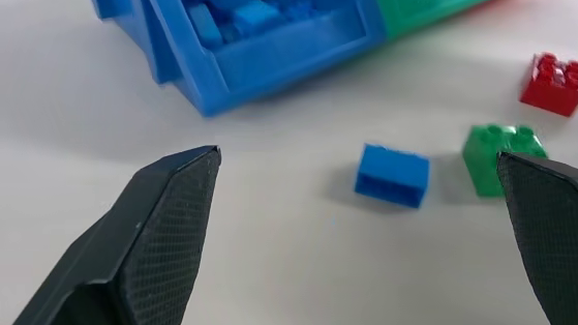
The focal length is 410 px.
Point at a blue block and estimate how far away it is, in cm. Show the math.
Pixel: (391, 176)
Opposite edges: (359, 167), (427, 184)
Apparent size = √((427 − 359)² + (184 − 167)²) = 70 px
Physical size ≈ 3.1 cm
Distance = focal length × physical size ÷ apparent size = 410 × 3.1 ÷ 70 = 18.2 cm
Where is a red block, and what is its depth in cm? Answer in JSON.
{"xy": [554, 84], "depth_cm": 24.1}
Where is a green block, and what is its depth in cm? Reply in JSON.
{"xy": [488, 140], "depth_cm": 19.9}
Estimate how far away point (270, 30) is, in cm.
21.0
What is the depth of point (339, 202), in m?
0.180
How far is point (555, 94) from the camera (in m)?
0.242
